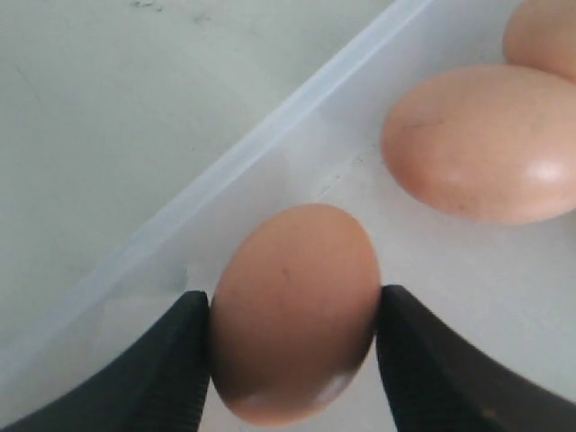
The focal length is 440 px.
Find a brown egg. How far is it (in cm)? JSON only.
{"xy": [294, 303], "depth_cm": 9.8}
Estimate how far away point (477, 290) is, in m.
0.140
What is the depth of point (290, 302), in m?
0.098
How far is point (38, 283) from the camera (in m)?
0.157
